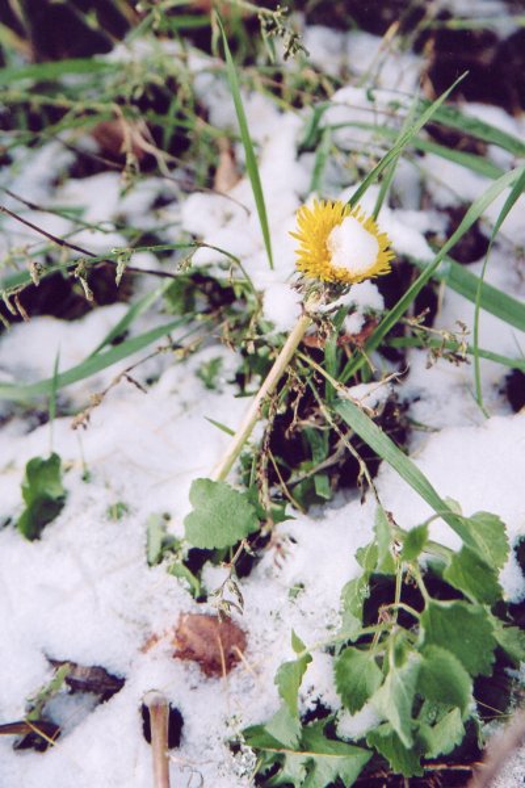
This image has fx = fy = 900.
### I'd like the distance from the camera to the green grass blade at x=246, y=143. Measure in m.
0.368 metres

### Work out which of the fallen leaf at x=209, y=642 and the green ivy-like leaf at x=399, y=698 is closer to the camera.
the green ivy-like leaf

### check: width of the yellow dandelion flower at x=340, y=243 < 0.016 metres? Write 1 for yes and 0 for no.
0

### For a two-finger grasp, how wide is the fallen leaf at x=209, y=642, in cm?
2.8 centimetres

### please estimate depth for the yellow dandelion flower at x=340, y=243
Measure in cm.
31.9 centimetres

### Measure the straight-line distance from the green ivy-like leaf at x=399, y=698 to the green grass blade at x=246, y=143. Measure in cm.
22.1 centimetres

